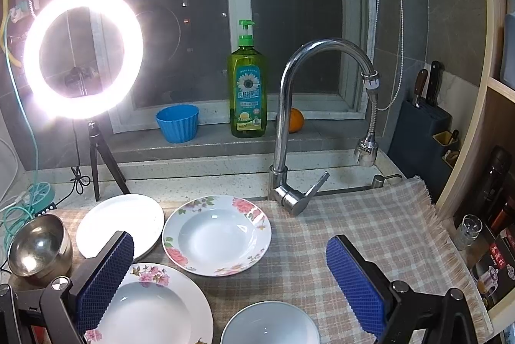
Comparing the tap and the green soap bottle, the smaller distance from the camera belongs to the tap.
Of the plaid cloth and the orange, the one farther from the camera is the orange.
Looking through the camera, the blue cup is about 541mm away.
